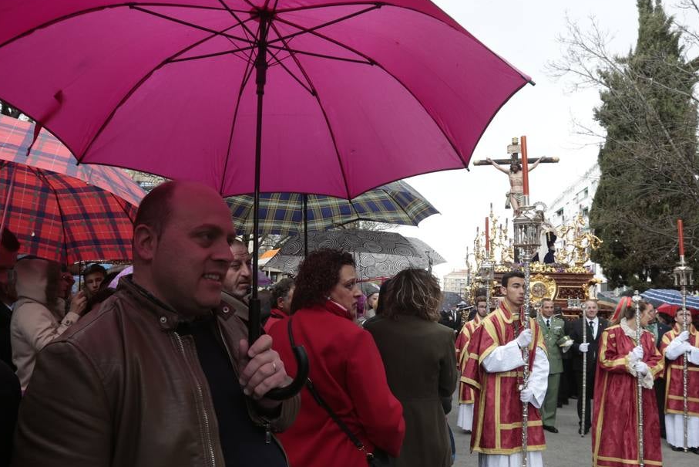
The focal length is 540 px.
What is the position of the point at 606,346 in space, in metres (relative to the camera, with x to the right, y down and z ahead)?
(3.13, 1.38, 6.53)

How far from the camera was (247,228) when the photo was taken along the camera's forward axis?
20.4ft

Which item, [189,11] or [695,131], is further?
[695,131]

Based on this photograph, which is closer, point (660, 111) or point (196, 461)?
point (196, 461)

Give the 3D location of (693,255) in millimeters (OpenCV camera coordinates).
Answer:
(12663, 859, 19988)

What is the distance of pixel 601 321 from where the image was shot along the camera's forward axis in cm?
1237

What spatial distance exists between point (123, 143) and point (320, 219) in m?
3.15

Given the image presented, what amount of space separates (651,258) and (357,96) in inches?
845

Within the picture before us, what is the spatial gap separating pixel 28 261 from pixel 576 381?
41.3 ft

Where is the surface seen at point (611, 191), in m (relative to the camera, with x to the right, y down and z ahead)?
(11.84, -1.87, 24.74)

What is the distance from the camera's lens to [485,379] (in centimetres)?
534

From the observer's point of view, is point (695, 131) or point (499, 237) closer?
point (695, 131)

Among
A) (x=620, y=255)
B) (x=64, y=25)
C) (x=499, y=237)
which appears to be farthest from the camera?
(x=620, y=255)

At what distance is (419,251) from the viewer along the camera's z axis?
19.5ft

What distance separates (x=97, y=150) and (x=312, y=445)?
70.0 inches

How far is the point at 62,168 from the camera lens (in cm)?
274

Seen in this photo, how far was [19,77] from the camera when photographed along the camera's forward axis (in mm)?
2280

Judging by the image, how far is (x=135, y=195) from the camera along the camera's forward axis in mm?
3377

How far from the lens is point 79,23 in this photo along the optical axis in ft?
7.39

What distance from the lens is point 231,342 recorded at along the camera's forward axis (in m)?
1.81

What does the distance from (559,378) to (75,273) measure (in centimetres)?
1099

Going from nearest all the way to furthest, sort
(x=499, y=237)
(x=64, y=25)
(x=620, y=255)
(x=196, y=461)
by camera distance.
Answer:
(x=196, y=461) < (x=64, y=25) < (x=499, y=237) < (x=620, y=255)

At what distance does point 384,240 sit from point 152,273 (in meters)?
4.22
